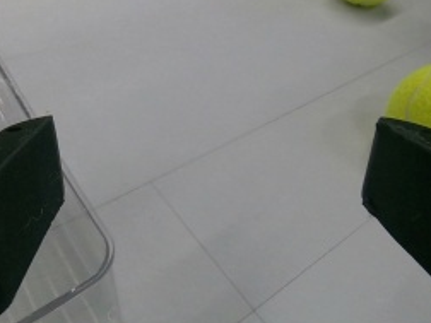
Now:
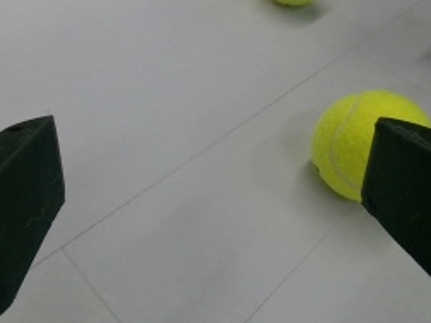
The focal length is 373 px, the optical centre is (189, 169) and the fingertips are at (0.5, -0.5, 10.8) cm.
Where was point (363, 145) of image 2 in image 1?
out of view
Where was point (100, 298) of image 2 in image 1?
[183, 224]
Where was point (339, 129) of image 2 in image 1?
[417, 91]
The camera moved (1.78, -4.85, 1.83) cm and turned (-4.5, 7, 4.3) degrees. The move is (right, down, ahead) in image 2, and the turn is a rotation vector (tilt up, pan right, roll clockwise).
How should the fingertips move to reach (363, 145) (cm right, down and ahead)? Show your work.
In image 1: out of view, so can't triangulate
Estimated depth ≈ 19.5 cm
Right of the camera = (x − centre x) × depth / focal length = (363 − 189) × 19.5 / 373 = 9.1 cm
Down from the camera = (y − centre y) × depth / focal length = (145 − 169) × 19.5 / 373 = -1.3 cm
Offset = (right, down, depth) − fingertips = (9.1, -1.3, 19.5) − (0.5, -0.5, 10.8) = (8.6, -0.8, 8.7) cm
Would the fingertips close on that exact spot? no
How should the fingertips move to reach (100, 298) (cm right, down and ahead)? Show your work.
In image 1: (183, 224)
Lens distortion: small
With the camera's turn undone = (183, 224) rotated by (4.5, -7, -4.3) degrees = (140, 197)
Parallax in y = 197 − 298 = -101 px
Pixels from centre = 197 − 169 = 28 px
Depth = (focal length × move down − pixels from centre × move ahead) / parallax = (373 × (-4.85) − 28 × 1.83) / (-101) = (-1809.05 − 51.24) / (-101) = -1860.29 / (-101) = 18.4 cm
Right of the camera = (x − centre x) × depth / focal length = (100 − 189) × 18.4 / 373 = -4.4 cm
Down from the camera = (y − centre y) × depth / focal length = (298 − 169) × 18.4 / 373 = 6.4 cm
Offset = (right, down, depth) − fingertips = (-4.4, 6.4, 18.4) − (0.5, -0.5, 10.8) = (-4.9, 6.9, 7.6) cm
Would the fingertips close on that exact spot? no
